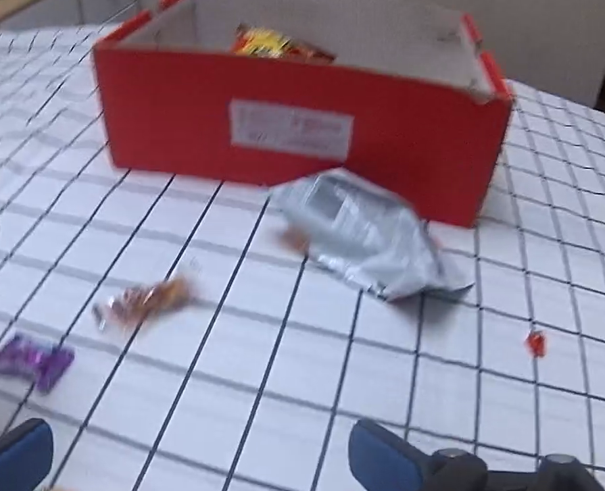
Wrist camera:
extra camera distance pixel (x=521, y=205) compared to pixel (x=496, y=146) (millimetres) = 85
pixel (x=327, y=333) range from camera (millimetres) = 275
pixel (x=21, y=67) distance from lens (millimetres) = 548
